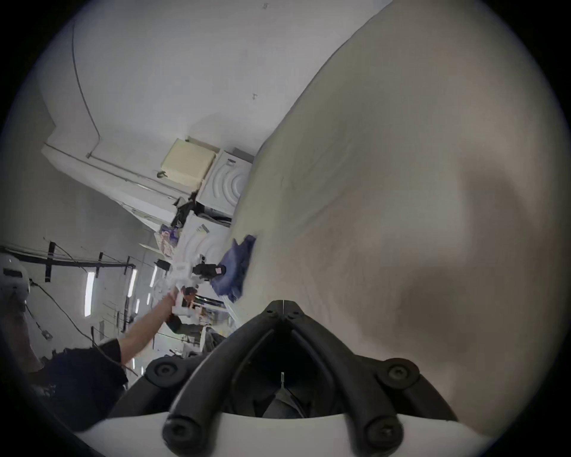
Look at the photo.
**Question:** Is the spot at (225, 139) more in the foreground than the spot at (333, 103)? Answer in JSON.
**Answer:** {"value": false}

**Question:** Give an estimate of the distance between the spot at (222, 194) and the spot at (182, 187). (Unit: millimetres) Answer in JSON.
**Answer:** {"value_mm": 1017}

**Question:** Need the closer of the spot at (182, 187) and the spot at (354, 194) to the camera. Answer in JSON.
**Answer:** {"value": "spot at (354, 194)"}

